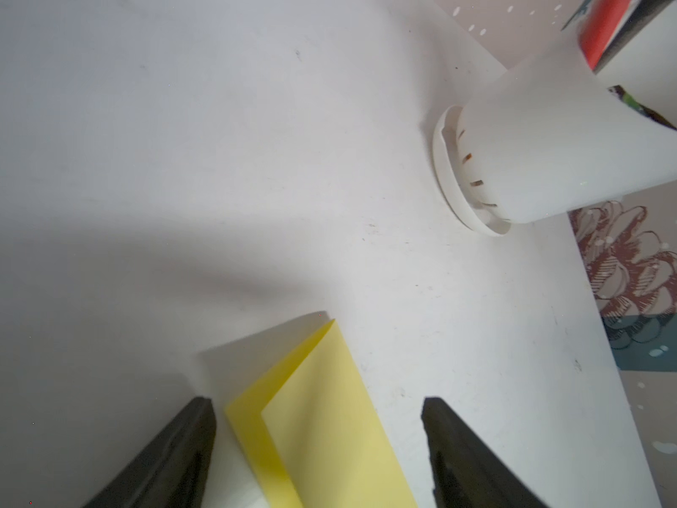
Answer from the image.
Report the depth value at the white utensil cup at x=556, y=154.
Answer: 187 millimetres.
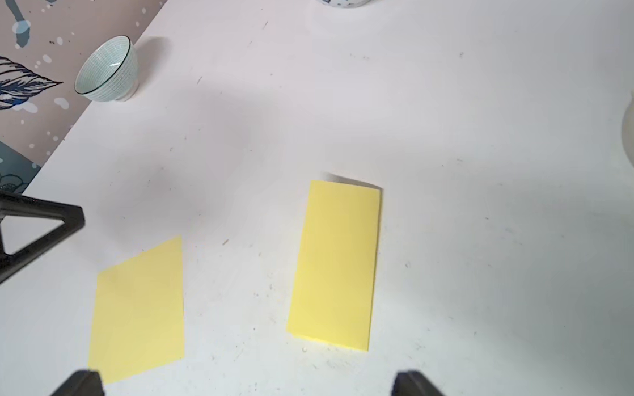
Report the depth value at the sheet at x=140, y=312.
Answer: 369 millimetres.
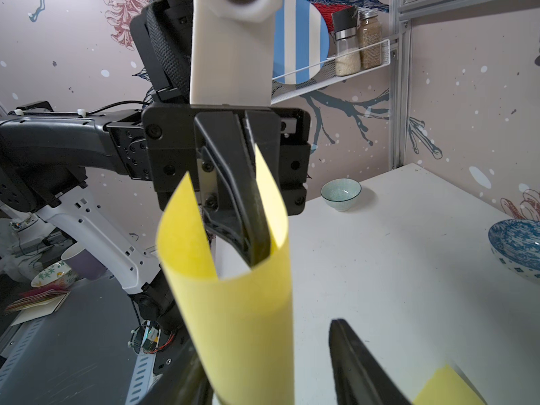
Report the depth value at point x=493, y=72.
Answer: 470 millimetres.
